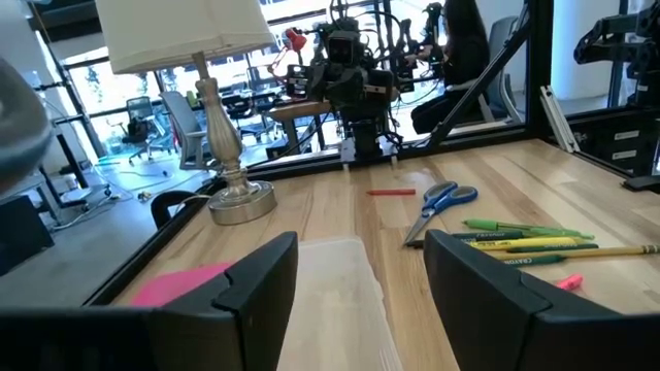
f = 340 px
nearer the camera, the point at (299, 122) or the point at (513, 270)	point at (513, 270)
distance camera to the point at (183, 136) (cm)	303.8
depth excess of the point at (533, 175) over the point at (381, 265) (cm)	14.7
